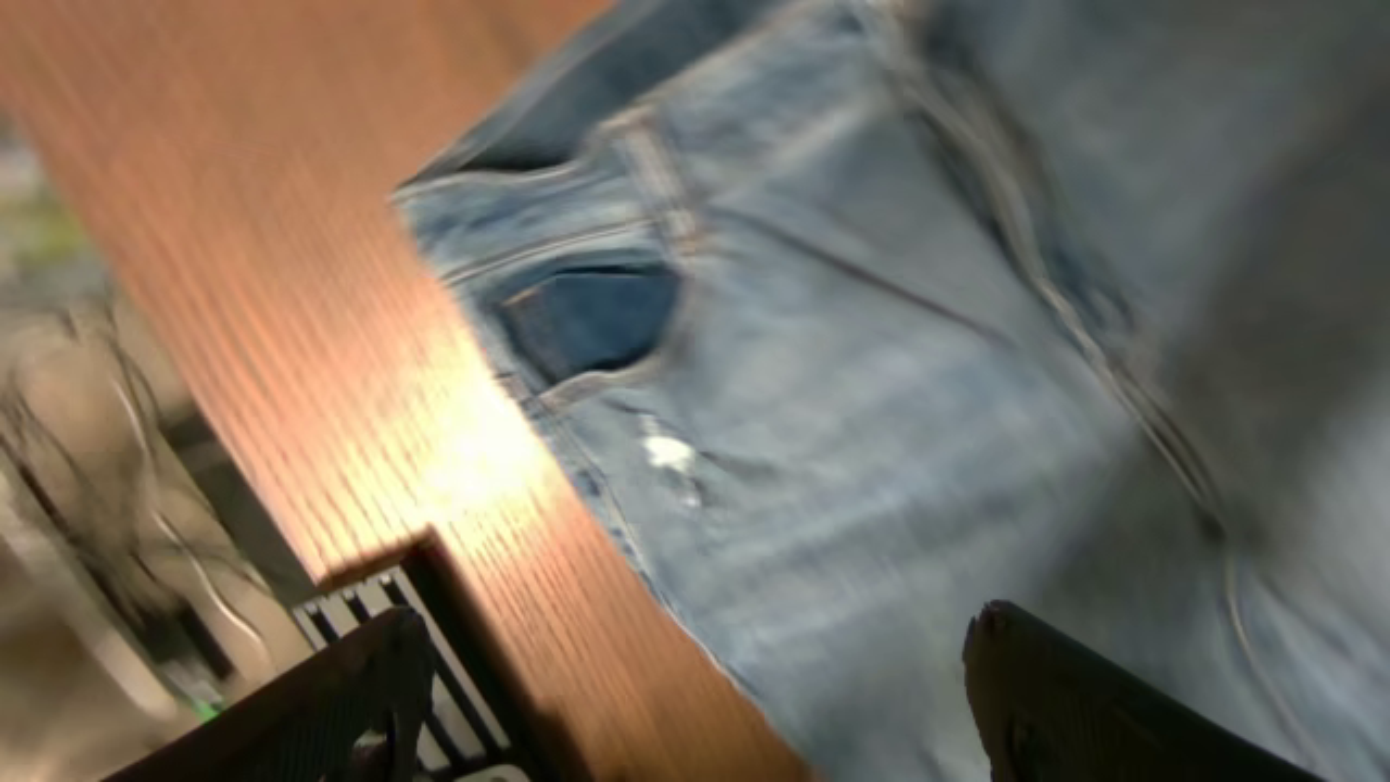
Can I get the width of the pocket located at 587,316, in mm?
The pocket located at 587,316: about 48 mm.

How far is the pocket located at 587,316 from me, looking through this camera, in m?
It's about 0.285 m away.

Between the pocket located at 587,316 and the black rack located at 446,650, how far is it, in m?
I'd say 0.167 m.

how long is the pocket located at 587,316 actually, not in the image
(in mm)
Around 72 mm long.

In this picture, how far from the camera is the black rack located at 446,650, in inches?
Roughly 12.5 in.

